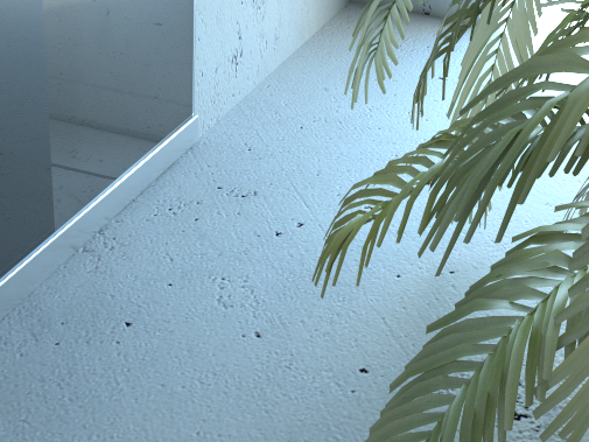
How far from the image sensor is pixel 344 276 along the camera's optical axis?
1.64 m

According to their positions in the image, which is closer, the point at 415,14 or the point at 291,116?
the point at 291,116

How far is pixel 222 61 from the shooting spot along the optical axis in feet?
6.79

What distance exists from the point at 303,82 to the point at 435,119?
1.07ft

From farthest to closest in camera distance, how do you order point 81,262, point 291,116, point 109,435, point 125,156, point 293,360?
1. point 291,116
2. point 125,156
3. point 81,262
4. point 293,360
5. point 109,435

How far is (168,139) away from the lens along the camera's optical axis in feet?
6.23

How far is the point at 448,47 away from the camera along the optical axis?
1091 millimetres

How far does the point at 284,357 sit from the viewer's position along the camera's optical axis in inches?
57.5

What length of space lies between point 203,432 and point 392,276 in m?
0.46

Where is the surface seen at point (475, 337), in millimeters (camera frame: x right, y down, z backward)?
(155, 100, -888)

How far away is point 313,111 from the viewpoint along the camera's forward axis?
2.19 m

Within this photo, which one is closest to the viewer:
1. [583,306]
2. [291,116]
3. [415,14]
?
[583,306]

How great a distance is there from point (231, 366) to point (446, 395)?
593 mm

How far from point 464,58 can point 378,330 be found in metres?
0.42

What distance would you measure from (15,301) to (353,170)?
71cm

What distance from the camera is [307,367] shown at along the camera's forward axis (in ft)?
4.73

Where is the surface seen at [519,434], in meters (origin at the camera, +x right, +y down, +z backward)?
(0.29, 0.28, -1.35)

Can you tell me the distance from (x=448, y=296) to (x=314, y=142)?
56 centimetres

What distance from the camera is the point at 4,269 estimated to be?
1.48 meters

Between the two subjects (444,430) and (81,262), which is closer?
(444,430)

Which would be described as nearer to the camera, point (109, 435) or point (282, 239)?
point (109, 435)

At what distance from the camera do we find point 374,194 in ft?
3.72

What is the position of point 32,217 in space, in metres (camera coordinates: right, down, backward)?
(-0.38, -0.01, -1.52)
